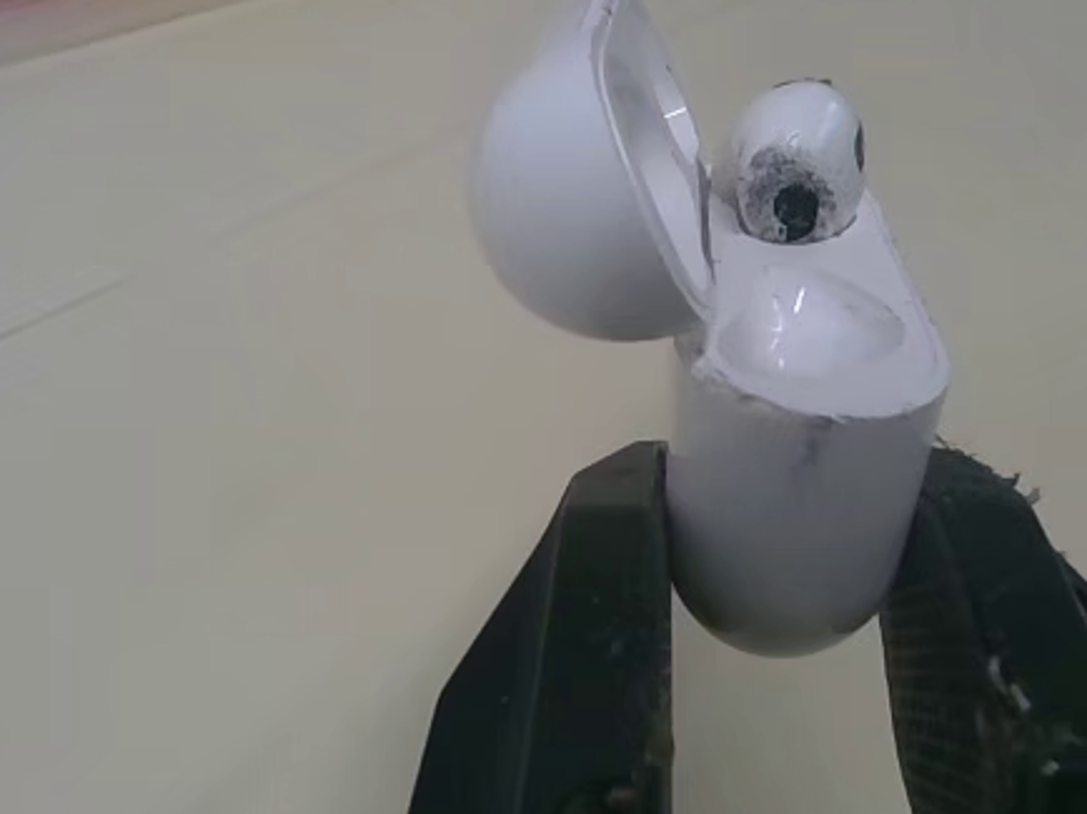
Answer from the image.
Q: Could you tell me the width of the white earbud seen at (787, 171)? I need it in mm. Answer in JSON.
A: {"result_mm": 11}
